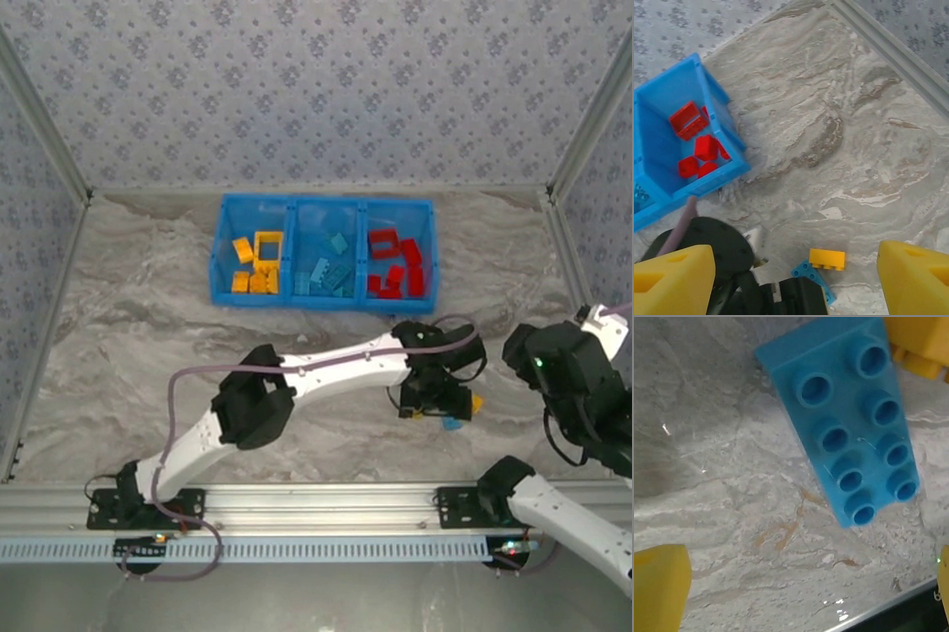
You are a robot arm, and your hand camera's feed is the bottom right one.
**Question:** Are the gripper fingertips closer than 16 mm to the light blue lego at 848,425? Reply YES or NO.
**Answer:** NO

